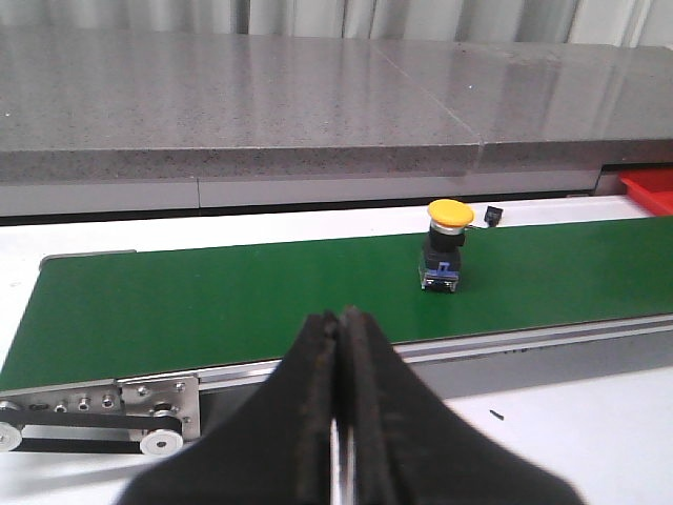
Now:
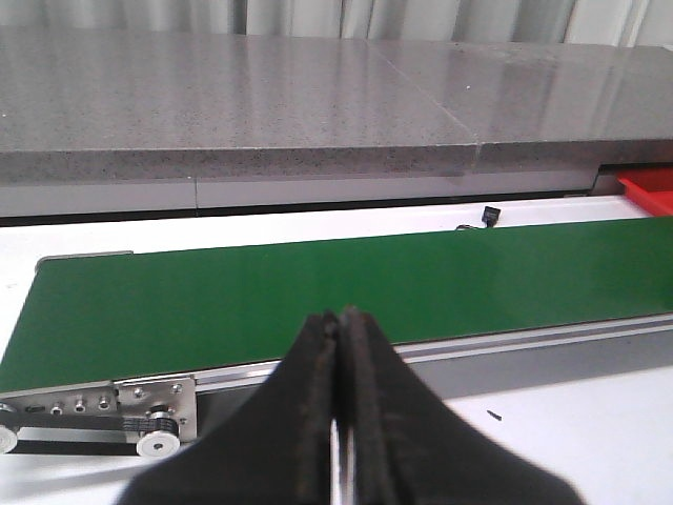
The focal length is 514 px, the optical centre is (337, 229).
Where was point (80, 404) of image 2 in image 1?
[84, 402]
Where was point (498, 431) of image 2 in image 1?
[500, 431]
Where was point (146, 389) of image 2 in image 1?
[150, 388]
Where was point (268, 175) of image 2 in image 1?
[271, 174]
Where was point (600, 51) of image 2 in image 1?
[603, 51]
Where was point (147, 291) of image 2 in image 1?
[150, 290]
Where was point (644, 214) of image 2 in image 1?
[646, 213]
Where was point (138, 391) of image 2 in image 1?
[141, 390]
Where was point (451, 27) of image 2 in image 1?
[453, 27]
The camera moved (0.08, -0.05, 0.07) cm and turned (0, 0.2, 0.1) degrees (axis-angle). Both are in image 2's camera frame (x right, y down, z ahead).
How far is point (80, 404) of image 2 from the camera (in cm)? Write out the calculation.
Same point in image 1: (84, 402)
Lens distortion: small
Without the rotation = (84, 402) rotated by (0, -0.2, -0.1) degrees = (82, 403)
Parallax in x = 82 - 80 = 2 px, too small to triangulate
Estimated depth ~ 34.2 cm
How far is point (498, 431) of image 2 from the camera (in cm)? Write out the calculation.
Same point in image 1: (500, 431)
Lens distortion: small
Without the rotation = (500, 431) rotated by (0, -0.2, -0.1) degrees = (498, 430)
Parallax in y = 430 - 431 = -1 px, too small to triangulate
Estimated depth ~ 42.0 cm
